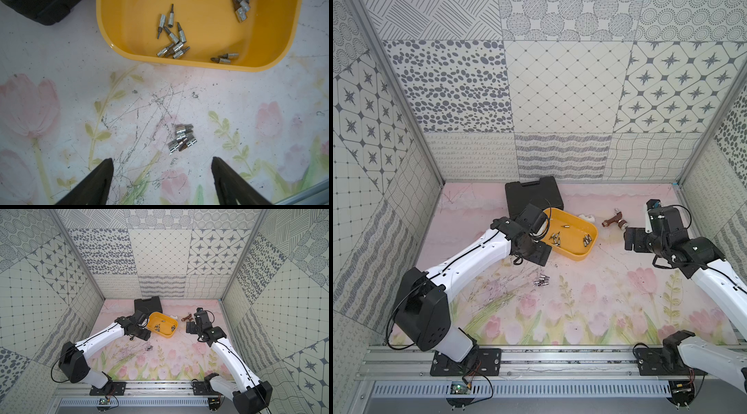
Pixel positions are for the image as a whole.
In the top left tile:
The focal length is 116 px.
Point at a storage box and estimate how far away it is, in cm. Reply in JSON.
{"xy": [213, 32], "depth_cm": 20.0}
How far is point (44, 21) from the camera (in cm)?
17.6
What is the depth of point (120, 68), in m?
0.204
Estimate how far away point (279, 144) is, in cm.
22.9
